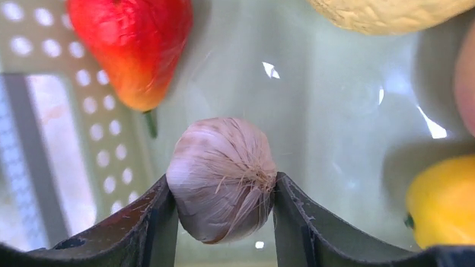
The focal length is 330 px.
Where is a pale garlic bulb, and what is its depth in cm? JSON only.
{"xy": [221, 170], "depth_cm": 12.5}
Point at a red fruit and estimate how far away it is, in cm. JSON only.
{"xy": [128, 5], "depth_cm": 14.1}
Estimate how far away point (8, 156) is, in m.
0.137
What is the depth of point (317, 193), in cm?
19.2
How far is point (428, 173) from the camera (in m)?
0.149
